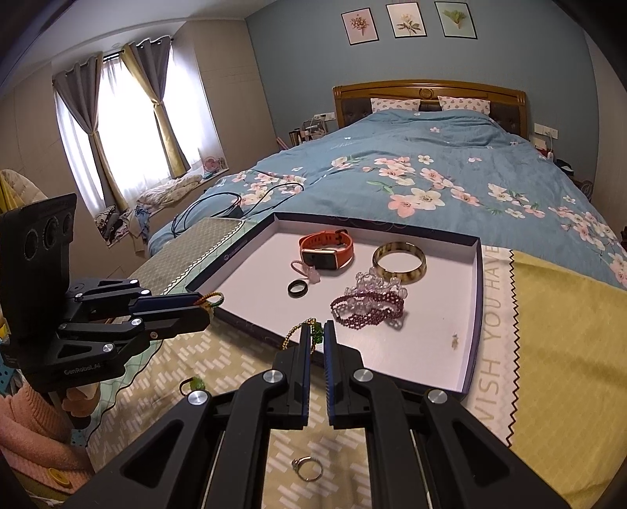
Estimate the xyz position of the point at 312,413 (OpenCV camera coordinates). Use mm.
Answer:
(-2, 107, 159)

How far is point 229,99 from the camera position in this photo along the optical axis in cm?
198.0

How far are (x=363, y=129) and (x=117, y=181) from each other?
225.6 cm

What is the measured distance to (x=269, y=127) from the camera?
2.537 metres

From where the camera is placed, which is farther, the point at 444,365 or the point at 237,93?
the point at 237,93

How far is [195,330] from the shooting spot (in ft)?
0.469

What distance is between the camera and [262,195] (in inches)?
33.28

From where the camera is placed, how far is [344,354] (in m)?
0.096

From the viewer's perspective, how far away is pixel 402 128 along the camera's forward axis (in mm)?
1292

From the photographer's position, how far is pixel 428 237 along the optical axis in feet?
0.858

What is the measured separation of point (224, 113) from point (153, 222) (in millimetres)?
1345

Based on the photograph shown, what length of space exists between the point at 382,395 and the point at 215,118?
2.676 metres

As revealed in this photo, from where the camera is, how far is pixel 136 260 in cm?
168.3

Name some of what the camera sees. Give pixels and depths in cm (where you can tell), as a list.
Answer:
- yellow cloth (557,333)
- gold bead chain (295,334)
- tray (476,313): 16.7 cm

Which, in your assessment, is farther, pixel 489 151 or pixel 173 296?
pixel 489 151

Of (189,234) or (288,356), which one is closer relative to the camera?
(288,356)

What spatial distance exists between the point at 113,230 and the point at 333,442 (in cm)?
223.4

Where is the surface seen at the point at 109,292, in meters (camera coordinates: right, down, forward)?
(-0.164, 0.017, 0.139)
